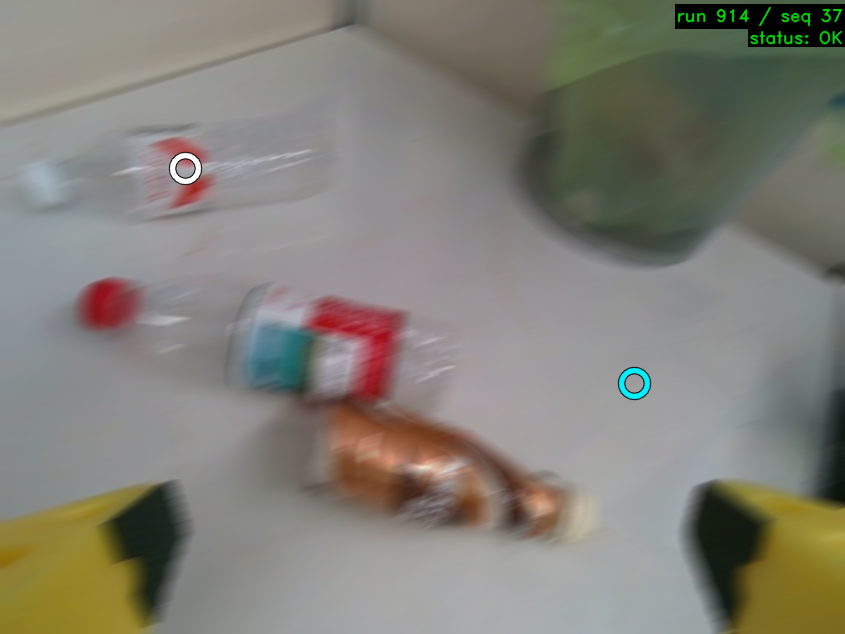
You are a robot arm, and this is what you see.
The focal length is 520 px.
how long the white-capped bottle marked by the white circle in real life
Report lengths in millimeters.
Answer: 226 millimeters.
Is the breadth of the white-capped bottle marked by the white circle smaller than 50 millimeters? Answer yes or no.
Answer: No.
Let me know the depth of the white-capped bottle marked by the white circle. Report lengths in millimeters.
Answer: 390 millimeters.
